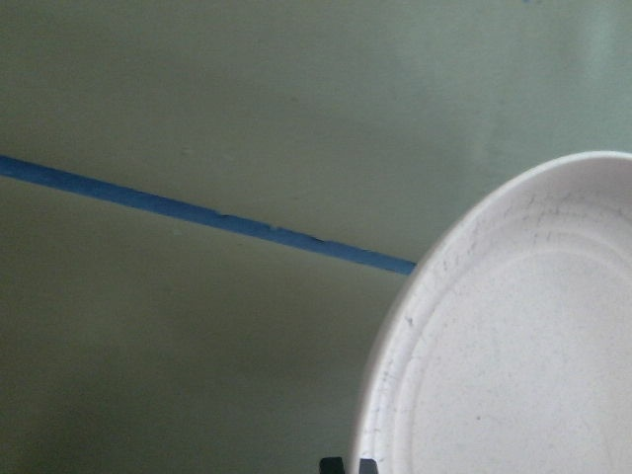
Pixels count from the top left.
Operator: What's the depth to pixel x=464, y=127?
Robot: 32.6 cm
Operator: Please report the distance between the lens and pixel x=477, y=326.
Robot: 18.7 cm
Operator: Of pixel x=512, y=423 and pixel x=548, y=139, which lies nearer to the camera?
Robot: Pixel x=512, y=423
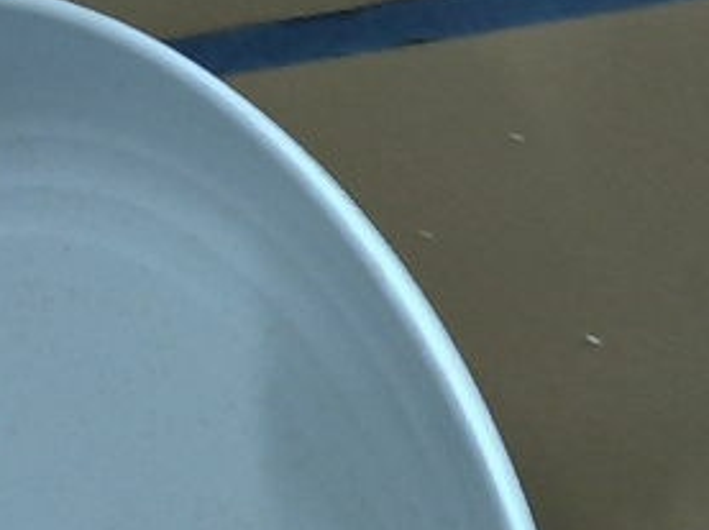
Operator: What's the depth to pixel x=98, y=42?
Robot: 18.4 cm
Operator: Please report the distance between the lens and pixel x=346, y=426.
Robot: 18.1 cm
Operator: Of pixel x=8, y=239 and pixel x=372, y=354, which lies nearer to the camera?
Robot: Pixel x=372, y=354
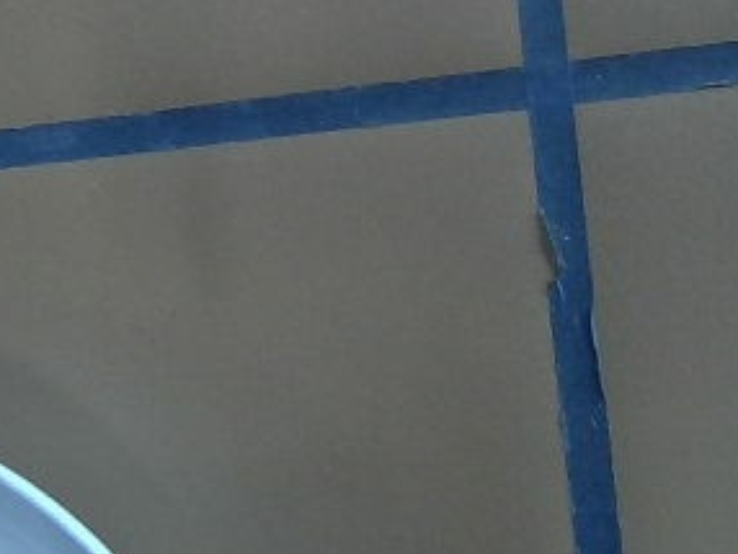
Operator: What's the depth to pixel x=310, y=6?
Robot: 28.4 cm
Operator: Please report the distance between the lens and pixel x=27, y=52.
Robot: 29.2 cm
